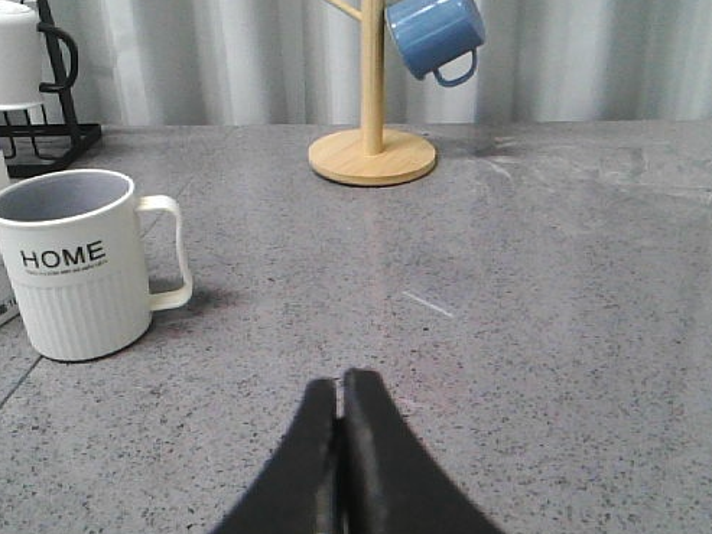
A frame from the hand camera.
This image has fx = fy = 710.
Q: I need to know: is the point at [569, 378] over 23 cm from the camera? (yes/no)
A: Yes
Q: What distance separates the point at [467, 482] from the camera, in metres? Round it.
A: Around 0.34 m
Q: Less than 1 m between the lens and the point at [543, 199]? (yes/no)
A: Yes
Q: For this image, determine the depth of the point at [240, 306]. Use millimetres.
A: Around 482 mm
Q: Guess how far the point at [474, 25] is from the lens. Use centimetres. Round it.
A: Around 60 cm
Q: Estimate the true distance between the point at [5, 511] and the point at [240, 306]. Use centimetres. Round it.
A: Around 19 cm
